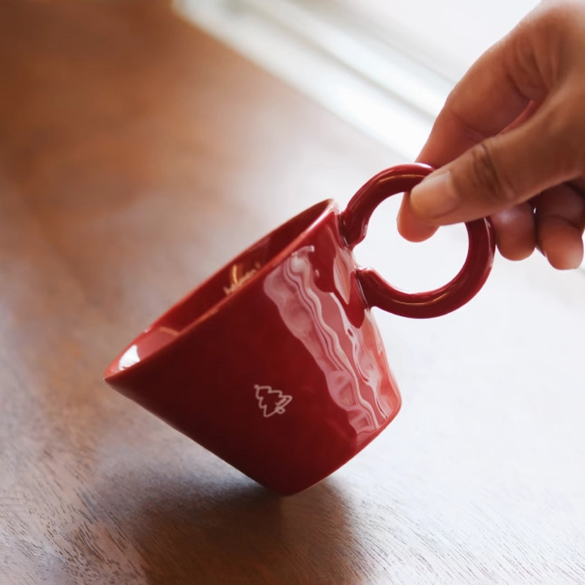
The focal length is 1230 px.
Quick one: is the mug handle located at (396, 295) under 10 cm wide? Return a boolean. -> True
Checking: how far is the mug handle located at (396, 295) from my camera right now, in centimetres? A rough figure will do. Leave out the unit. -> 44
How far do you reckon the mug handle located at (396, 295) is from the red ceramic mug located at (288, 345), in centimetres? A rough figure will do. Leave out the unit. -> 5
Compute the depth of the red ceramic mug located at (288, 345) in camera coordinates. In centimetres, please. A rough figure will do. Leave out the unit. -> 41
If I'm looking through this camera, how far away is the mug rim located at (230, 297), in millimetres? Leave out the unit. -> 396
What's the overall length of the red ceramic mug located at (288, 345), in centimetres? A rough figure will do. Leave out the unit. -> 13
